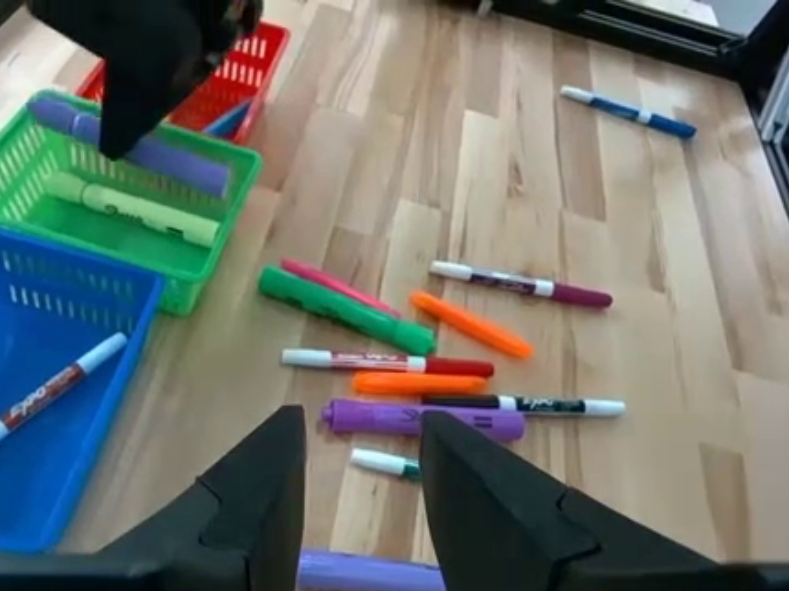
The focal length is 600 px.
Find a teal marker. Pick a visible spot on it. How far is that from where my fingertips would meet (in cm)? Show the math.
Where the fingertips would meet: pixel (374, 441), depth ≈ 11.0 cm
Teal marker: pixel (292, 290), depth ≈ 38.8 cm
Forward = object depth - fingertip depth = 38.8 - 11.0 = 27.8 cm
Right of the fingertips ≈ -2.8 cm
Down from the fingertips ≈ -4.9 cm
Total distance = √(forward² + right² + down²) = √(27.8² + (-2.8)² + (-4.9)²) = 28.4 cm
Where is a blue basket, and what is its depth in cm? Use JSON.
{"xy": [15, 301], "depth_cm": 35.1}
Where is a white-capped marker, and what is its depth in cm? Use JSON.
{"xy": [391, 465], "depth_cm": 33.9}
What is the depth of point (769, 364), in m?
0.44
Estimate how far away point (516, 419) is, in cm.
36.0
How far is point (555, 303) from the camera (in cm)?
43.9
